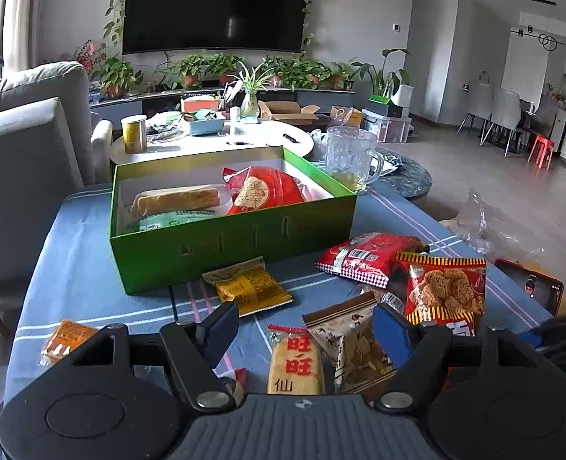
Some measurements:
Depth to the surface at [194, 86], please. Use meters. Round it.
Somewhere near 2.29 m.

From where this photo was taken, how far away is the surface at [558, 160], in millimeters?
That's 3889 mm.

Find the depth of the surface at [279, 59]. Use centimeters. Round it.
Depth: 255 cm.

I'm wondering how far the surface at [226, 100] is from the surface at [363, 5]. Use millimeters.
About 2444 mm apart.

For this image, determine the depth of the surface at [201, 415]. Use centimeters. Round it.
It's roughly 6 cm from the lens.

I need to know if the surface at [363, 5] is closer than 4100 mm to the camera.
yep

